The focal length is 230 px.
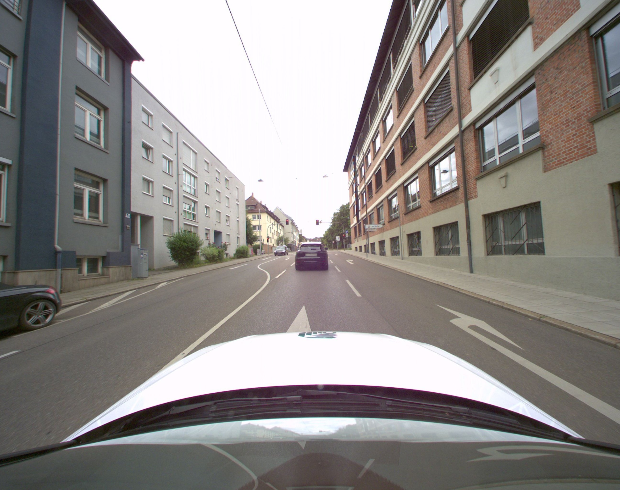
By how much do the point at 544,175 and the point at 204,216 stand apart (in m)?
28.1

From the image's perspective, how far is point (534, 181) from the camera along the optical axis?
22.4 ft

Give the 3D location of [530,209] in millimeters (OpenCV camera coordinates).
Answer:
(6646, -1043, 7136)

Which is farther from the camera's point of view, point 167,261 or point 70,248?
point 167,261

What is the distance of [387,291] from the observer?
287 inches

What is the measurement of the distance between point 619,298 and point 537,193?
3.17 metres

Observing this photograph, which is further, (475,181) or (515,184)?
(475,181)

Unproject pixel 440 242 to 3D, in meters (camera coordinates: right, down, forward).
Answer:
(6.88, -0.05, 12.72)

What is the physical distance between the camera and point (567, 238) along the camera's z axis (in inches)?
238

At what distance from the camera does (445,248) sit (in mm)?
12068

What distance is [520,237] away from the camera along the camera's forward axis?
7682 mm

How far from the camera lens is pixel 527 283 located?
7.10 meters

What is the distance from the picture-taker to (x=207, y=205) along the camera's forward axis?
27.8 meters

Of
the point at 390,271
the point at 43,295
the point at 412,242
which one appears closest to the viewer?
the point at 43,295

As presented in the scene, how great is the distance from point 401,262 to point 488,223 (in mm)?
6833

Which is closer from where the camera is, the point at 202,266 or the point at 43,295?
the point at 43,295

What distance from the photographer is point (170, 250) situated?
1856 cm

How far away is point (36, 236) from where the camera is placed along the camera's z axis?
8564 millimetres

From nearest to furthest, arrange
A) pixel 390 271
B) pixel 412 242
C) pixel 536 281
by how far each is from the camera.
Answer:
1. pixel 536 281
2. pixel 390 271
3. pixel 412 242

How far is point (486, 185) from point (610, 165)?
3688 millimetres

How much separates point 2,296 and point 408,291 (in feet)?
31.3

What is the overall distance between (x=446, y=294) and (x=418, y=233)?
9.39m

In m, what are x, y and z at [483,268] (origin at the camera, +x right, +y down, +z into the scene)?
(6.64, 0.96, 9.13)
